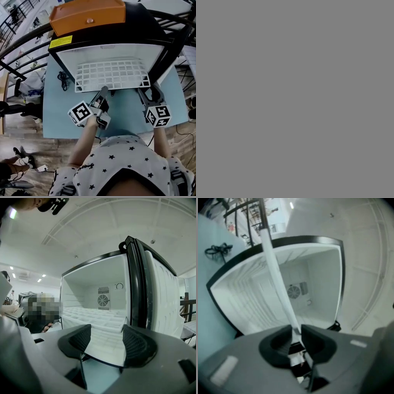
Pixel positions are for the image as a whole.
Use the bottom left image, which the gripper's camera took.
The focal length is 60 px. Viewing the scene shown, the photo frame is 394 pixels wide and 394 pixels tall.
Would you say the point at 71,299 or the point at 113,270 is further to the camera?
the point at 71,299

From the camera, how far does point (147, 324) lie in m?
0.081

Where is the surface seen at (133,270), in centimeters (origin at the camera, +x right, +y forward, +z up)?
(7.7, 10.6, 5.8)

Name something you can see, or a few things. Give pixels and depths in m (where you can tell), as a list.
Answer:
- shelf [95,314]
- fridge door [156,294]: 0.083 m

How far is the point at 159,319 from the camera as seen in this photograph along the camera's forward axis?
7.9cm

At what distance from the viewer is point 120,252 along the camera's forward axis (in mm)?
154

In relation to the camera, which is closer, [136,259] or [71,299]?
[136,259]

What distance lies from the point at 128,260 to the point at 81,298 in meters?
0.404

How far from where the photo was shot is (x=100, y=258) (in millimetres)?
192

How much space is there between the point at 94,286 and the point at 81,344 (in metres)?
0.407

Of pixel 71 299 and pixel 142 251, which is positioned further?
pixel 71 299

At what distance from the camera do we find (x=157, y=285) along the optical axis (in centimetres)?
8.2

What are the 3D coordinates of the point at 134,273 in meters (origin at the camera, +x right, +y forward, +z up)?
(0.077, 0.104, 0.049)

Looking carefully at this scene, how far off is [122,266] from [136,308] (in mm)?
178

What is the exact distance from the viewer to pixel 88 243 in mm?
1714

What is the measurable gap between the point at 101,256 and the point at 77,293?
318 millimetres

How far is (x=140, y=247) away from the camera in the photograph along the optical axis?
0.090m

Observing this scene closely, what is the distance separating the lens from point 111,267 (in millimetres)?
222
